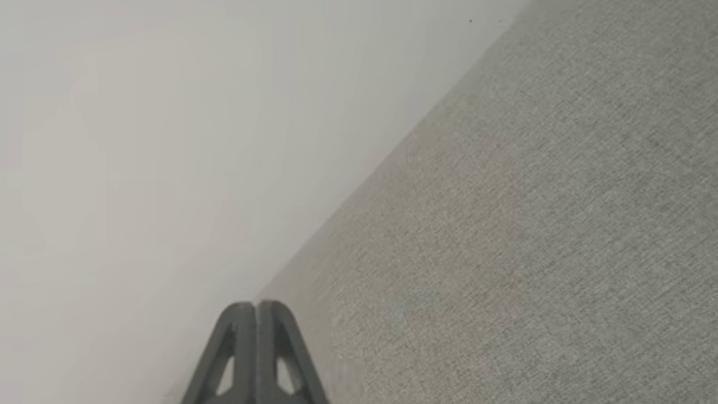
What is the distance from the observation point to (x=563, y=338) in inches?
8.46

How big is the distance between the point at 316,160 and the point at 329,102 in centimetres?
6.1

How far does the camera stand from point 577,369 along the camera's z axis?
8.05 inches

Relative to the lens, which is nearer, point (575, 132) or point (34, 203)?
point (575, 132)

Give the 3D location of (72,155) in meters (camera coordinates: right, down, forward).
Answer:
(-0.286, -0.049, 0.554)

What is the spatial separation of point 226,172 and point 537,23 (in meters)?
0.339

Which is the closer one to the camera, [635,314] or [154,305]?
[635,314]

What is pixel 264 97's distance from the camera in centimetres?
58.2

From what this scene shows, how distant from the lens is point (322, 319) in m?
0.363

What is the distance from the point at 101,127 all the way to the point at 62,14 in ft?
0.349

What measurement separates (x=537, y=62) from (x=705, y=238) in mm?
162

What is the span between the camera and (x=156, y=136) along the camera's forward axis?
0.570m

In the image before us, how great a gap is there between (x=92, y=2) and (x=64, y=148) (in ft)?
0.462

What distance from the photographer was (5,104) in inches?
20.48

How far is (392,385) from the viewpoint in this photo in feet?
0.873

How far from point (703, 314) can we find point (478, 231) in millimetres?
112

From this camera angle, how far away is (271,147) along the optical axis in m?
0.602

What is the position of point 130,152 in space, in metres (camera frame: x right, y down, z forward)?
(-0.230, -0.052, 0.568)

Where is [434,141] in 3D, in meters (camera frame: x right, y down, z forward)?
(0.045, -0.037, 0.384)

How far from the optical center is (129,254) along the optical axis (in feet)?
1.969

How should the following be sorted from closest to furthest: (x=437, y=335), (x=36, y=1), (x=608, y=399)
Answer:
(x=608, y=399) < (x=437, y=335) < (x=36, y=1)

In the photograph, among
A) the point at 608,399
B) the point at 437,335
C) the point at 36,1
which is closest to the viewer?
the point at 608,399
